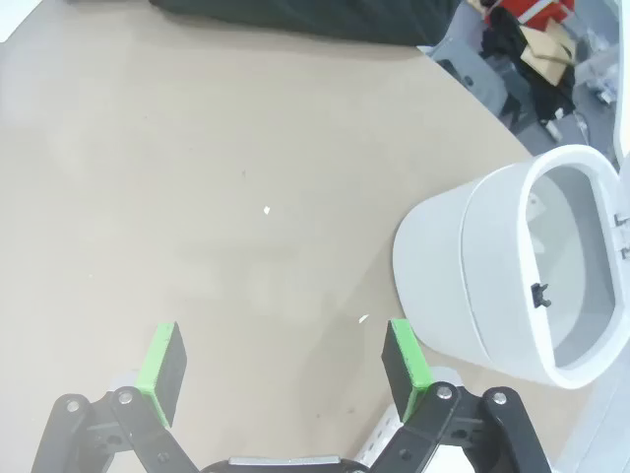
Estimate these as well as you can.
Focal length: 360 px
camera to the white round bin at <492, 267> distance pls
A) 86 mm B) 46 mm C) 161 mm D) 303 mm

C

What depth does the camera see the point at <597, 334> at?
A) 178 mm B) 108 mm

A

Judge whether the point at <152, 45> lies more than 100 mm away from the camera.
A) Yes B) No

A

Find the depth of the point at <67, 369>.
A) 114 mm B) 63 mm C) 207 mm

C

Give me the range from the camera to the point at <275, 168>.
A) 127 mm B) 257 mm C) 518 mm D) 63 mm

B

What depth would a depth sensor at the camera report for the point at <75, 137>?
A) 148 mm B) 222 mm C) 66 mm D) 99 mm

B

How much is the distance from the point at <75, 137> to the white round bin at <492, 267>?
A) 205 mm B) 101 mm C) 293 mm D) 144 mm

C

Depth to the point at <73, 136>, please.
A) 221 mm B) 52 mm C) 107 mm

A

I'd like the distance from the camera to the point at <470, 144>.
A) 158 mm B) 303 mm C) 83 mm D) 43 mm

B

